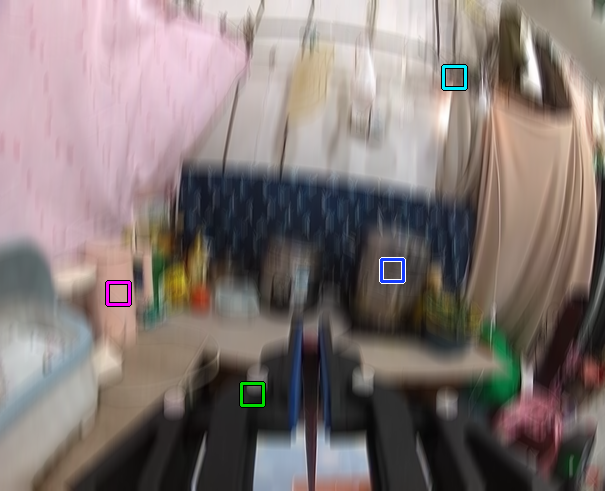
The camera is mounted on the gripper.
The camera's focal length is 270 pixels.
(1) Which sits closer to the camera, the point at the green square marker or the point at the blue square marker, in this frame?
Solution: Looks like the point at the green square marker.
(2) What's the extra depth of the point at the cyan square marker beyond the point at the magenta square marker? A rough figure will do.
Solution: It's 21 inches deeper.
